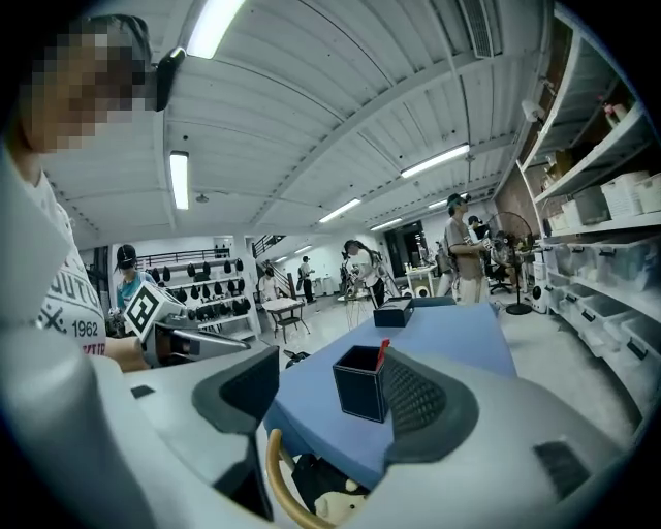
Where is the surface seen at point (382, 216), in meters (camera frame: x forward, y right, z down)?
(4.900, 1.734, -1.692)

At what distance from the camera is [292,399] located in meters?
0.313

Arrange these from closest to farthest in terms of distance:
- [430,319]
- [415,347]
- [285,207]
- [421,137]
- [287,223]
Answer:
1. [415,347]
2. [430,319]
3. [421,137]
4. [285,207]
5. [287,223]

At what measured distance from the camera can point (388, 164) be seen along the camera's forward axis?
2.530 metres

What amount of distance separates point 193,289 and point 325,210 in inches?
133.84

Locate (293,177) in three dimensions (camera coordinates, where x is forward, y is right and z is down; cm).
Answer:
(225.8, -58.9, -144.5)

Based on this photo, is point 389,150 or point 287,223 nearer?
point 389,150

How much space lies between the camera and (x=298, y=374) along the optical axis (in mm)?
422

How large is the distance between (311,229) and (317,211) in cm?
80.4

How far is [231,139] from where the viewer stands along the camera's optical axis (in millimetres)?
1351

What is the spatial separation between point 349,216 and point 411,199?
207.5cm

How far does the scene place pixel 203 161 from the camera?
1476 millimetres

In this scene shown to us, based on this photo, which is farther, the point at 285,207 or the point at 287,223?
the point at 287,223

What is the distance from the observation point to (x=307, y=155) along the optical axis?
1.986 metres

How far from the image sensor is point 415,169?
2.151 meters

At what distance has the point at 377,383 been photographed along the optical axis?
0.676ft

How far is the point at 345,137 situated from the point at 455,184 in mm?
4072
